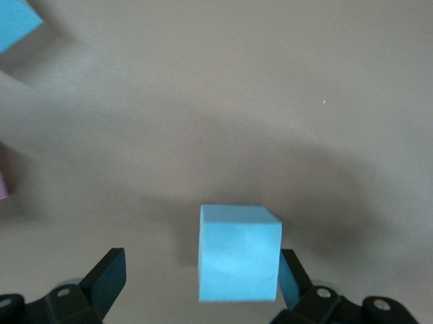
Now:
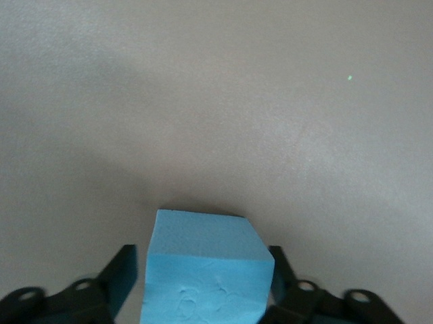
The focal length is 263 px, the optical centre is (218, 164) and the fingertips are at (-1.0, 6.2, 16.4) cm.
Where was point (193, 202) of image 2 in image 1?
[224, 198]
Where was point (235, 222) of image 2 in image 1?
[254, 208]
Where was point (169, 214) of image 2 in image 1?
[209, 208]
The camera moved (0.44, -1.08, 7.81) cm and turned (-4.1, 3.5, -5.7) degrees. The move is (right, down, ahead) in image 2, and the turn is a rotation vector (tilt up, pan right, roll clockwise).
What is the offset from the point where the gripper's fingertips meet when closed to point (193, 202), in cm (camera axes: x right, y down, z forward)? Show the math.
Same point in image 1: (224, 198)
Lens distortion: small
With the camera's turn undone = (224, 198) rotated by (4.1, -3.5, 5.7) degrees = (206, 179)
Shift in y = 179 − 202 = -23 px
Pixels from centre = 179 − 164 = 15 px
Depth = (focal length × move down − pixels from centre × move ahead) ÷ shift = (263 × (-1.08) − 15 × 7.81) ÷ (-23) = (-284.04 − 117.15) ÷ (-23) = -401.19 ÷ (-23) = 17.4 cm
Right of the camera = (x − centre x) × depth ÷ focal length = (193 − 218) × 17.4 ÷ 263 = -1.7 cm
Down from the camera = (y − centre y) × depth ÷ focal length = (202 − 164) × 17.4 ÷ 263 = 2.5 cm
Offset = (right, down, depth) − fingertips = (-1.7, 2.5, 17.4) − (-1.0, 6.2, 16.4) = (-0.7, -3.7, 1.0) cm
Is that point where the fingertips would close? no
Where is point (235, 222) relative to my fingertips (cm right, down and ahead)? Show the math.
Same point in image 1: (254, 208)
Lens distortion: small
With the camera's turn undone = (254, 208) rotated by (4.1, -3.5, 5.7) degrees = (234, 191)
Shift in y = 191 − 222 = -31 px
Pixels from centre = 191 − 164 = 27 px
Depth = (focal length × move down − pixels from centre × move ahead) ÷ shift = (263 × (-1.08) − 27 × 7.81) ÷ (-31) = (-284.04 − 210.87) ÷ (-31) = -494.91 ÷ (-31) = 16.0 cm
Right of the camera = (x − centre x) × depth ÷ focal length = (235 − 218) × 16.0 ÷ 263 = 1.0 cm
Down from the camera = (y − centre y) × depth ÷ focal length = (222 − 164) × 16.0 ÷ 263 = 3.5 cm
Offset = (right, down, depth) − fingertips = (1.0, 3.5, 16.0) − (-1.0, 6.2, 16.4) = (2.0, -2.7, -0.4) cm
Is that point where the fingertips would close? no
